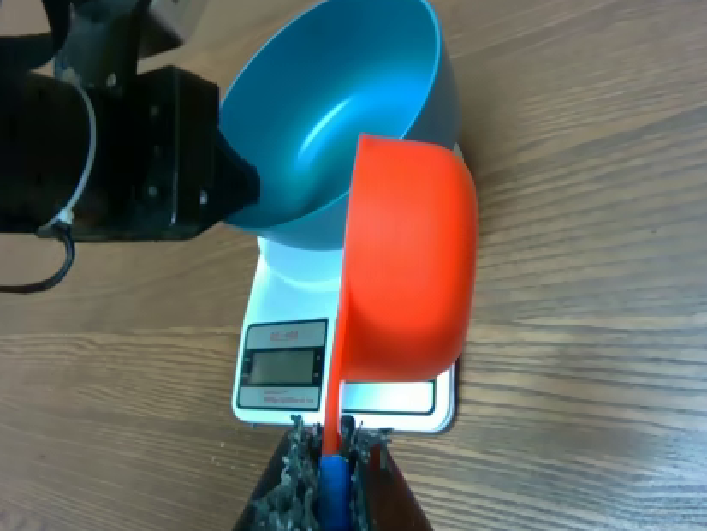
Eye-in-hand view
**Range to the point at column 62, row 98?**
around 198mm

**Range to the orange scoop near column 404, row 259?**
around 114mm

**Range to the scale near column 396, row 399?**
around 300mm

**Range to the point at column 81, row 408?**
around 480mm

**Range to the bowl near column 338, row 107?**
around 377mm

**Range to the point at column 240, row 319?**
around 419mm

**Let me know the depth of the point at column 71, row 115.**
around 199mm

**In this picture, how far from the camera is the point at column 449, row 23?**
around 441mm

